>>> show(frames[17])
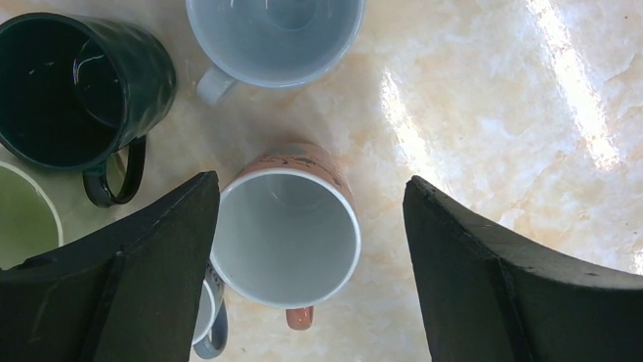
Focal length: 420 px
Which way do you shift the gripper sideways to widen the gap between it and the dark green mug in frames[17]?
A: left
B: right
B

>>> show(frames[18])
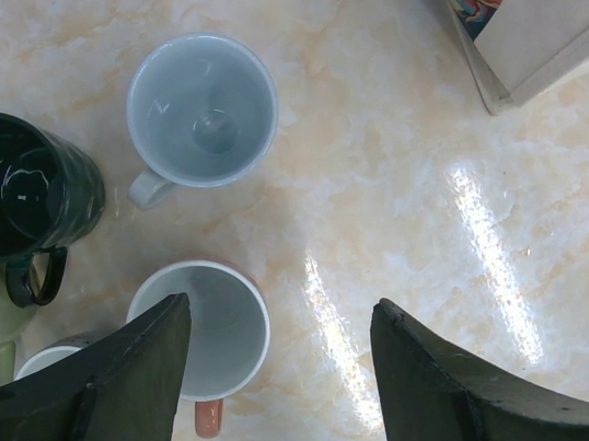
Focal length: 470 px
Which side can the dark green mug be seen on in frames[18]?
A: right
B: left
B

